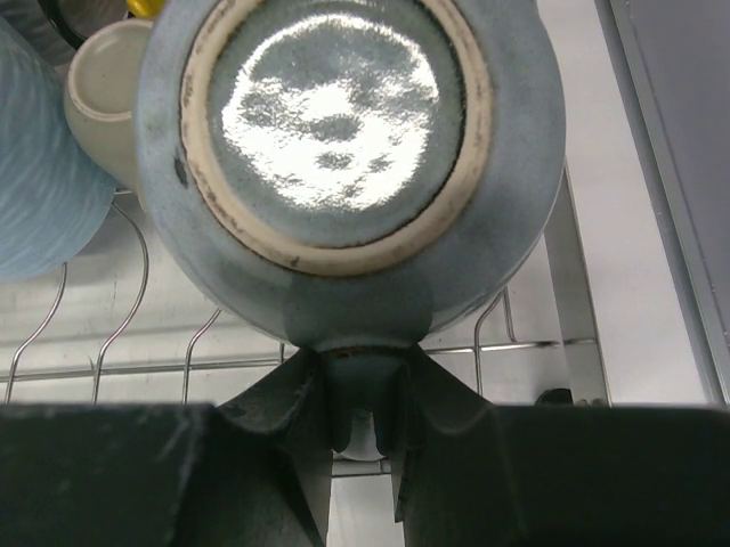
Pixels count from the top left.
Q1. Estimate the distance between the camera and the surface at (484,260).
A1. 0.089 meters.

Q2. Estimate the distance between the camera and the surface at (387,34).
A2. 0.080 meters.

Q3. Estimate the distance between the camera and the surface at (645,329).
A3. 0.208 meters.

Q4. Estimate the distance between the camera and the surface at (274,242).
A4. 0.083 meters.

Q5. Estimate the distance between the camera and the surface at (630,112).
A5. 0.273 meters.

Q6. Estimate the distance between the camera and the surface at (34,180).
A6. 0.152 meters.

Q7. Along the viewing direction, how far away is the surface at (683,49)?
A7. 0.248 meters.

